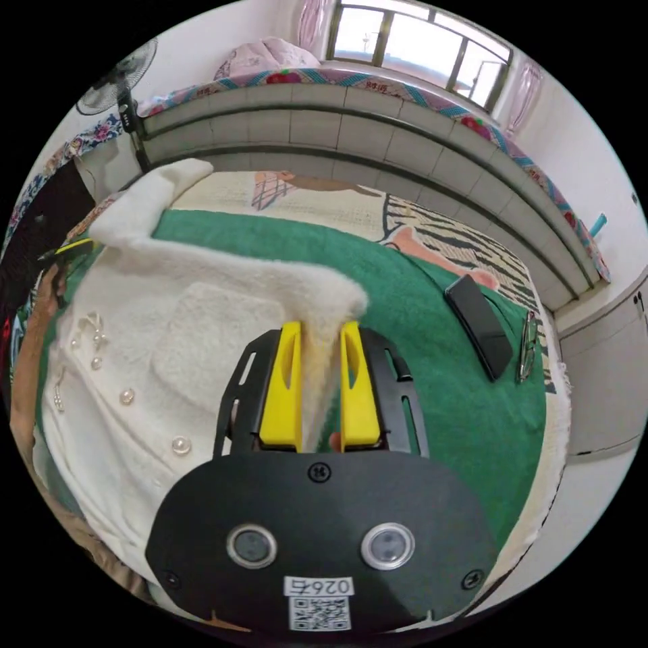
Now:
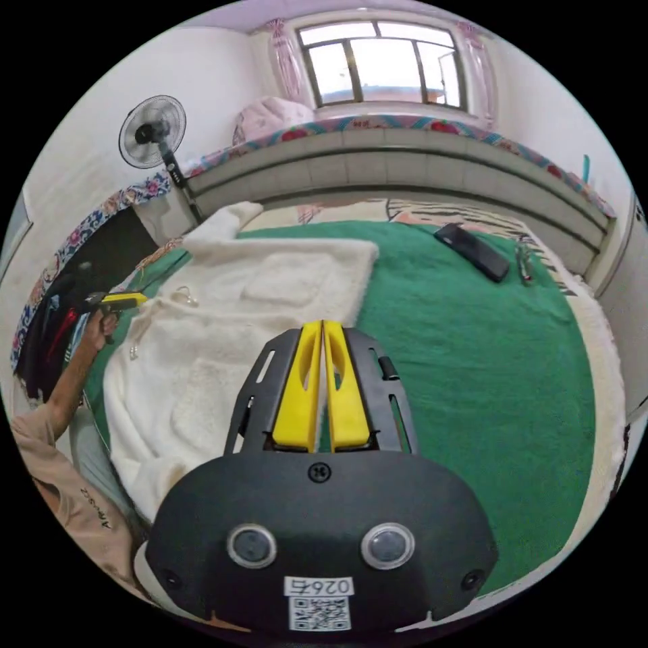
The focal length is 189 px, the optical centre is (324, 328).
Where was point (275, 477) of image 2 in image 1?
on the gripper
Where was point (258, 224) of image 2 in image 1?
[196, 198]
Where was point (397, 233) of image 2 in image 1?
[395, 276]
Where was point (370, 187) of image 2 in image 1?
[362, 161]
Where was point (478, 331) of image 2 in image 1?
[450, 460]
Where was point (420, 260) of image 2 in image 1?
[417, 342]
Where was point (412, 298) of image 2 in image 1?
hidden
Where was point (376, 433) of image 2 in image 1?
on the gripper
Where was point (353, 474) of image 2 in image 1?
on the gripper
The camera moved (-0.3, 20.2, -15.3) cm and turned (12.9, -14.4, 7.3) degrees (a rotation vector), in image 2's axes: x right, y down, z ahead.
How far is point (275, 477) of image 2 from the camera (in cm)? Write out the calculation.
Match in image 1: it moves with the camera, so can't triangulate
Estimated depth ≈ 4.3 cm
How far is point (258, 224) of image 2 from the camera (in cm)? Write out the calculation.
Match in image 1: (196, 198)
Lens distortion: too large to triangulate
Estimated depth ≈ 68.4 cm
